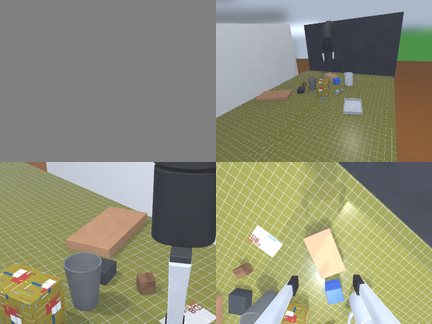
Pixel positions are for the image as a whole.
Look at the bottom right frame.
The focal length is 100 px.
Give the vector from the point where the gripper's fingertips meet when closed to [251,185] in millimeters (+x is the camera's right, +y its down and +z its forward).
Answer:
(-187, -196, 123)

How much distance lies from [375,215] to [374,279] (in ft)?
0.66

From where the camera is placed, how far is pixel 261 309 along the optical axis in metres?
0.25

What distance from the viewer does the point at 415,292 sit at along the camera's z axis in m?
0.32

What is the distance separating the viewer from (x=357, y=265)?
0.30 metres

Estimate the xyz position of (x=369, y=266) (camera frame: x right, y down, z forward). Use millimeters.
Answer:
(138, 72, 303)

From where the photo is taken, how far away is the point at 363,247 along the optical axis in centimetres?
28.9

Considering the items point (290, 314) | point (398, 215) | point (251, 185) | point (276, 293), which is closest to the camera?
point (251, 185)

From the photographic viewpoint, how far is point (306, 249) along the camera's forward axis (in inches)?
11.41

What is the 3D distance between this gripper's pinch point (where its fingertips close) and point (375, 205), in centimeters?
24.3

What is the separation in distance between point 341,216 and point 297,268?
201mm

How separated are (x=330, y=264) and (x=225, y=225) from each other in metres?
0.31

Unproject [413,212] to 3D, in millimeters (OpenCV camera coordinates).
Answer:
(311, -105, 344)

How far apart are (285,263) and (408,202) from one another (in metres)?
0.43

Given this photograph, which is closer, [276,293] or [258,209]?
[258,209]

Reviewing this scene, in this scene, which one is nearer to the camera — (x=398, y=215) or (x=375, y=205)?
(x=375, y=205)

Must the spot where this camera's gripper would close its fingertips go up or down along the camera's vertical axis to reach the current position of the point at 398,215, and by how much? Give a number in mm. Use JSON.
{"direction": "up", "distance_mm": 167}

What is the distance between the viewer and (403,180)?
26.3 cm

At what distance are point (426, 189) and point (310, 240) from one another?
0.31 meters

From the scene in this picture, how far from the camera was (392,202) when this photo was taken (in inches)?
14.59

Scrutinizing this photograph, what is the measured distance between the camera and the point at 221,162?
0.791 ft

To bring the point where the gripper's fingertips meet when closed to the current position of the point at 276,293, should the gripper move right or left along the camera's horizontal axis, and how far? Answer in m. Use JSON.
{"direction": "left", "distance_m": 0.157}

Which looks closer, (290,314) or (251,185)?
(251,185)

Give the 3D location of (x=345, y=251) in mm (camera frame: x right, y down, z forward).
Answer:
(64, 25, 292)

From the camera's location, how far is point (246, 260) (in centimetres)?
29.7

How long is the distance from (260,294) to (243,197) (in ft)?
0.97

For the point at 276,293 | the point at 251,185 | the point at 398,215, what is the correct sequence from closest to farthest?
the point at 251,185 → the point at 276,293 → the point at 398,215
